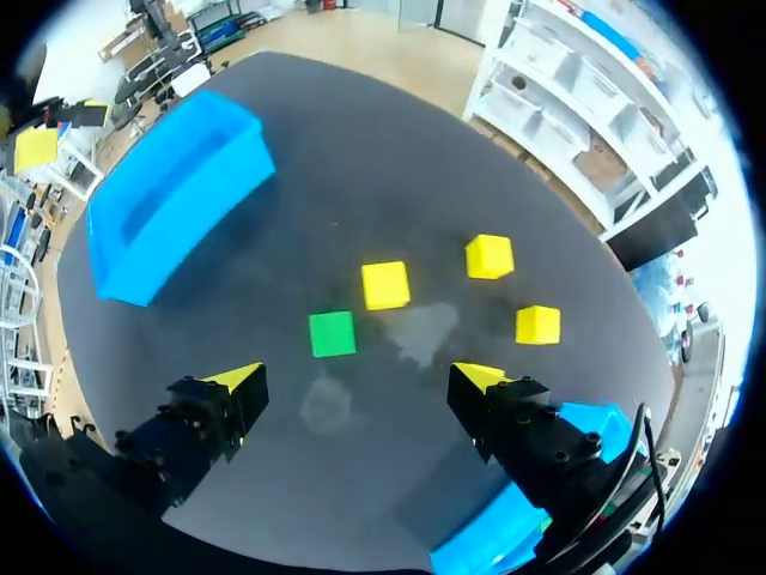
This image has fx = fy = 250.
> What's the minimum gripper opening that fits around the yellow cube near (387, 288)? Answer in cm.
The yellow cube near (387, 288) measures 3.1 cm across.
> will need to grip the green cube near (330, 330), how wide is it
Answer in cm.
The physical width of the green cube near (330, 330) comes out to 3.0 cm.
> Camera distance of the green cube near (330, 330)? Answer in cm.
The green cube near (330, 330) sits 17.0 cm from the camera.
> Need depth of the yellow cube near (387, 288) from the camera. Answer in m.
From where the picture was taken, the yellow cube near (387, 288) is about 0.179 m away.
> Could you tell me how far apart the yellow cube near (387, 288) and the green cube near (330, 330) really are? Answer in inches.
The yellow cube near (387, 288) and the green cube near (330, 330) are 1.9 in apart.
